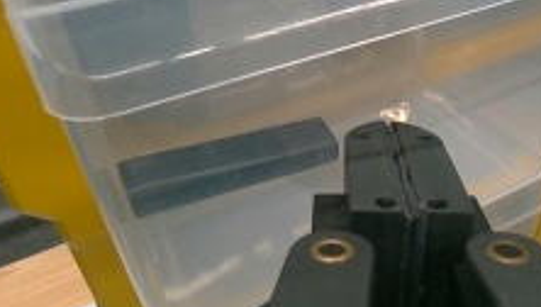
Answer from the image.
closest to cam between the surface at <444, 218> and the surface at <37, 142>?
the surface at <444, 218>
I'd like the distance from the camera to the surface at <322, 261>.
about 7.1 centimetres
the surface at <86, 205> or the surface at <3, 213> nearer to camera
the surface at <86, 205>
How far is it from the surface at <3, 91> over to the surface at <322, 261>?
about 10.4 centimetres
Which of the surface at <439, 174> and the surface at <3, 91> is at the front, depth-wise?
the surface at <439, 174>
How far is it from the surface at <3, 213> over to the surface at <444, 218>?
about 156.3 centimetres
